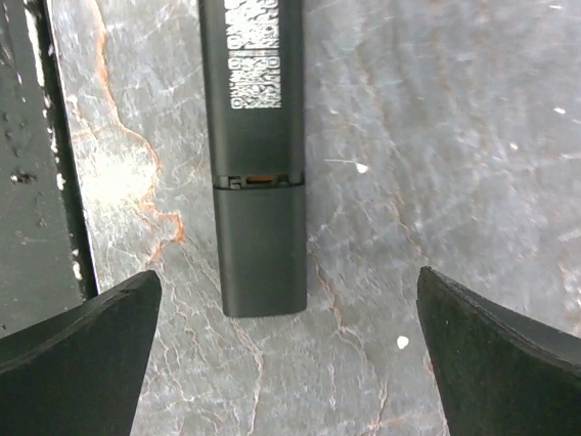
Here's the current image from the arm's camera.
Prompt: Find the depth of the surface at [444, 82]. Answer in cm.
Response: about 19.4 cm

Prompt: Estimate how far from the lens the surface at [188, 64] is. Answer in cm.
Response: about 18.0 cm

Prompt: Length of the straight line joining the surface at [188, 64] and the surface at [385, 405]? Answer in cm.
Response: about 20.4 cm

